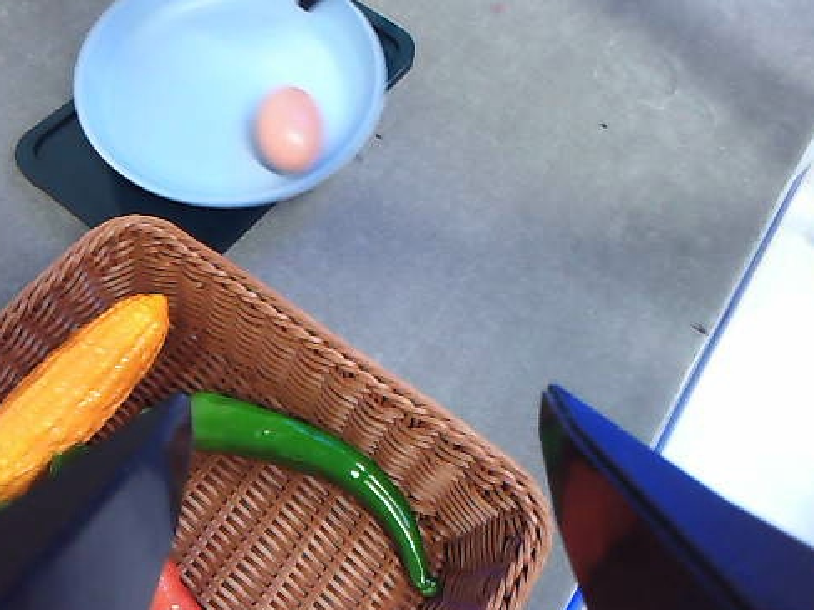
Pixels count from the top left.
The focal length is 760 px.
**Question:** What 3D move in camera directions (left/right, up/down, forward/back) takes the green pepper @ (325,462) to the position of the pinkish-brown egg @ (291,127)? (in inches) Use signs: + is right and up and forward.
**Answer:** [-1.2, +7.6, +4.6]

**Question:** Horizontally, relative to the green pepper @ (325,462), is the blue plate @ (181,77) left or right in the picture?
**Answer:** left

**Question:** From the camera's view, to reach the corn cob @ (64,396), which way must the pinkish-brown egg @ (291,127) travel horizontally?
**Answer:** left

**Question:** With respect to the wicker basket @ (325,361), is the blue plate @ (181,77) on the right or the left as seen in the photo?
**Answer:** left

**Question:** Within the camera frame, is the blue plate @ (181,77) situated up or down from the wicker basket @ (325,361)?
**Answer:** up

**Question:** which direction in depth does the blue plate @ (181,77) travel to get to the corn cob @ (64,396): farther from the camera or closer to it?
**Answer:** closer

**Question:** Is the pinkish-brown egg @ (291,127) thinner than 1 inch in width?
**Answer:** Nope

